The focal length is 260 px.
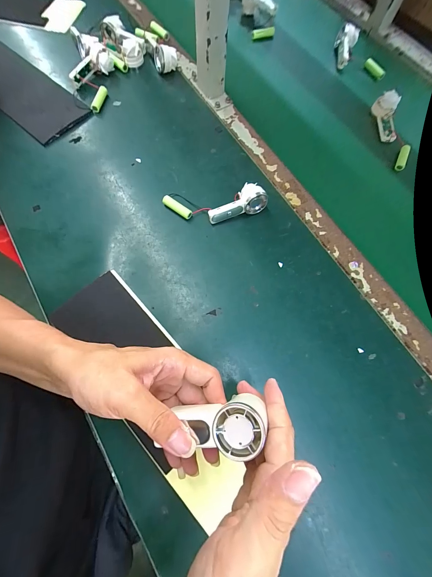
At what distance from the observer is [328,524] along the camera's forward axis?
28.7 centimetres

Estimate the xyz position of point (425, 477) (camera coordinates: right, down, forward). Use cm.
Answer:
(25.0, 22.5, 30.5)

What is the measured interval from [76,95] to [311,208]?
0.505 m

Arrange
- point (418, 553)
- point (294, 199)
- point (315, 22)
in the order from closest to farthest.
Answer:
point (418, 553) < point (294, 199) < point (315, 22)

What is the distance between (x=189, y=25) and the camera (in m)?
0.857

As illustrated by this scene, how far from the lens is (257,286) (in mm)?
376

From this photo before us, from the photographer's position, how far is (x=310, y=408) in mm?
325

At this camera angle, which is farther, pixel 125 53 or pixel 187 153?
pixel 125 53

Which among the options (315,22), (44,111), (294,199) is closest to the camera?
(294,199)

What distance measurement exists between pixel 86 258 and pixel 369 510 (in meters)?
0.486

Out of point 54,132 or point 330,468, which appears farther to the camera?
point 54,132

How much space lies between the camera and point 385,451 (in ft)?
1.021

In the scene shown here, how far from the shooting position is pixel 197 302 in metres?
0.367

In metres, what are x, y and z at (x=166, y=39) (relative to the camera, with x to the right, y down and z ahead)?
(-0.107, -0.541, 0.556)

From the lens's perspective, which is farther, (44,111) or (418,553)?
(44,111)

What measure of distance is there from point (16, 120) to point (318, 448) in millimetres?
739

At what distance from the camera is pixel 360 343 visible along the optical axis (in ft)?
1.154

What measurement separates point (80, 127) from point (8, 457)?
0.524 meters

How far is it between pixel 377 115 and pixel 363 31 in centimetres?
22.9

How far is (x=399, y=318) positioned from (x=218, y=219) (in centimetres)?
29.9

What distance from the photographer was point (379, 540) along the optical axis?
11.26 inches

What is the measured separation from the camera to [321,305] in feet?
1.205

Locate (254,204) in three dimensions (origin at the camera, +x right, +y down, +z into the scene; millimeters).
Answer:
(60, -131, 400)
